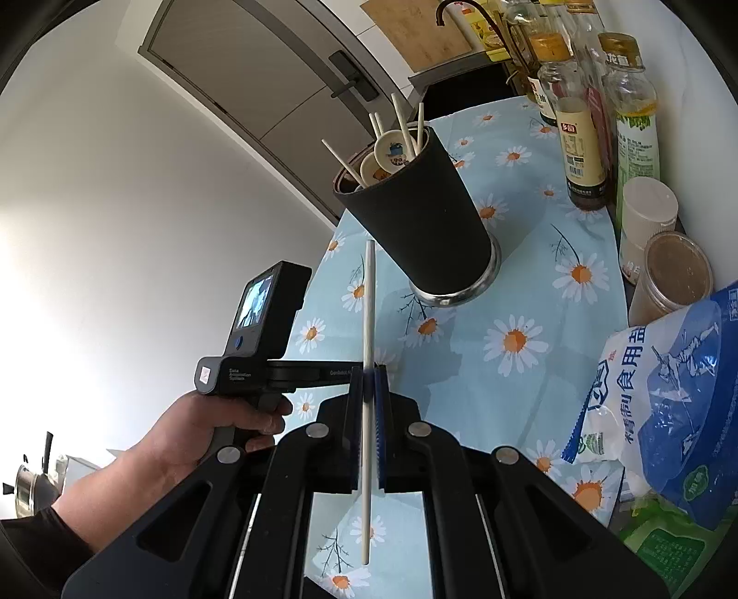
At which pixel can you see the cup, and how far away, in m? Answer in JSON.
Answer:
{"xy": [420, 221], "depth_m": 0.225}

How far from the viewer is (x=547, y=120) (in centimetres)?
33.7

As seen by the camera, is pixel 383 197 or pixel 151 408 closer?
pixel 383 197

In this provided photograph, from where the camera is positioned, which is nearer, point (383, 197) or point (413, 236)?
point (383, 197)

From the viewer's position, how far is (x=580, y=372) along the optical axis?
18.4 cm

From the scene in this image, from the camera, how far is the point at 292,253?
1.71 metres

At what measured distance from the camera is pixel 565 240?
0.25 metres

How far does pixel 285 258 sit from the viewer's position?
166.7 centimetres

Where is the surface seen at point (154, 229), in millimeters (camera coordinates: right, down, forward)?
(-1038, -376, 1067)

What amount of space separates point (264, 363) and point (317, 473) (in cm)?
13.4

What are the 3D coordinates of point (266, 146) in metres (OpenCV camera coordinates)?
(-0.577, -0.930, 1.391)

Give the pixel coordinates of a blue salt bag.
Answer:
[664,406]

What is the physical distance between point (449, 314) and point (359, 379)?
0.687 ft

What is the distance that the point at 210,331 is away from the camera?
4.271ft

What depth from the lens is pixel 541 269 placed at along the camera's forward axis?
0.831 feet

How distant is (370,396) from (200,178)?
1.60m

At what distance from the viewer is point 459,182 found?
0.746ft

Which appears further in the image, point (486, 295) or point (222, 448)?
point (486, 295)

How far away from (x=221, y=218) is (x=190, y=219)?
0.600 feet

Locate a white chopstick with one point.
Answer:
(368, 300)
